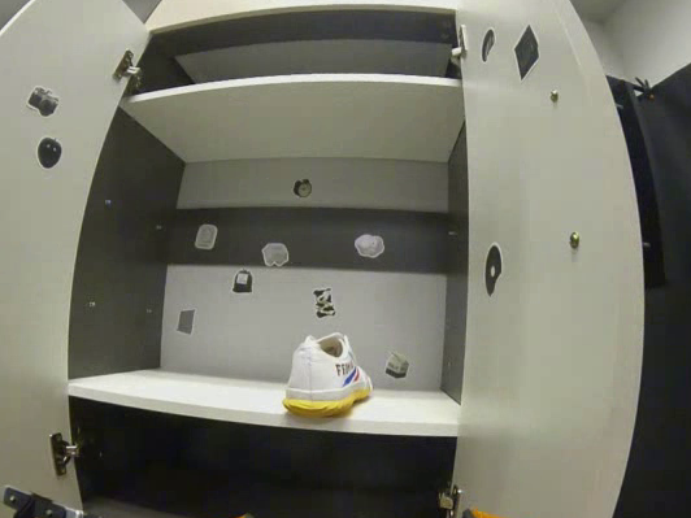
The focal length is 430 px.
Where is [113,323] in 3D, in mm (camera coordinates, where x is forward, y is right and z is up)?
(539, -343, -95)

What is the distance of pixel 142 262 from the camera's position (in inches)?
24.47

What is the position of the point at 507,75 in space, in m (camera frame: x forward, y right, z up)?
(0.297, 0.129, 0.178)

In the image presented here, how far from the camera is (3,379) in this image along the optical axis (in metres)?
0.30

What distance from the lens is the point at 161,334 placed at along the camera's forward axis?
685 mm

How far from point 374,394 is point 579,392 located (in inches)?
17.20

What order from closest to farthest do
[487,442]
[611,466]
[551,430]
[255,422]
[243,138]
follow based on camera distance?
1. [611,466]
2. [551,430]
3. [487,442]
4. [255,422]
5. [243,138]

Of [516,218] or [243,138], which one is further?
[243,138]

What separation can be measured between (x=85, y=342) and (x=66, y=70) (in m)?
0.40

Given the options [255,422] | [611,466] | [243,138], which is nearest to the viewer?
[611,466]

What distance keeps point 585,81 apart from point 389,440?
59.1cm

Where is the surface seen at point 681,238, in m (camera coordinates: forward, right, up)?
(0.824, 0.862, 0.107)

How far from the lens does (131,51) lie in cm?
48.8

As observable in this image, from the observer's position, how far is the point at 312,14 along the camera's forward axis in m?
0.54

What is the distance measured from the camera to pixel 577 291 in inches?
7.01

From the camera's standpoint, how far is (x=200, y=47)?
607mm

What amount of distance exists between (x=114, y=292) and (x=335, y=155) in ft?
1.47

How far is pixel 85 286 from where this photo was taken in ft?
1.55

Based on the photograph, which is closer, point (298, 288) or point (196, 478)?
point (196, 478)

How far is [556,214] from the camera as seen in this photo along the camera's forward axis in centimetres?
21.0

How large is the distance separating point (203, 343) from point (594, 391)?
64.9 centimetres

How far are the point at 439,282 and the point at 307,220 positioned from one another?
0.836 ft
